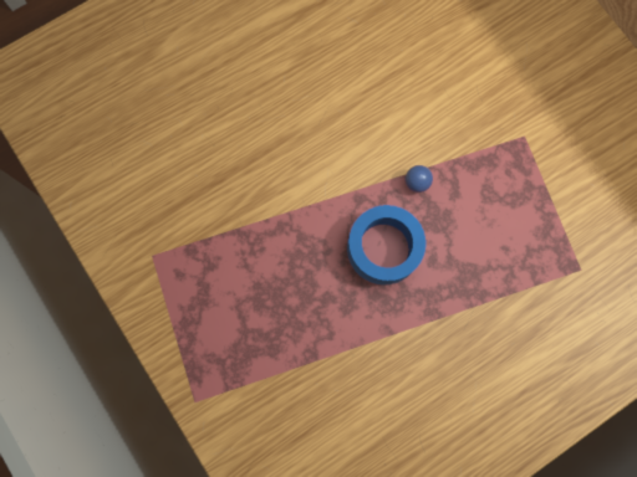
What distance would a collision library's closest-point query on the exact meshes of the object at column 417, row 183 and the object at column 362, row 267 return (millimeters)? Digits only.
41
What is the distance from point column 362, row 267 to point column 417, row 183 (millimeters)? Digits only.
158
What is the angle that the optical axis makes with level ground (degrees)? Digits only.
78
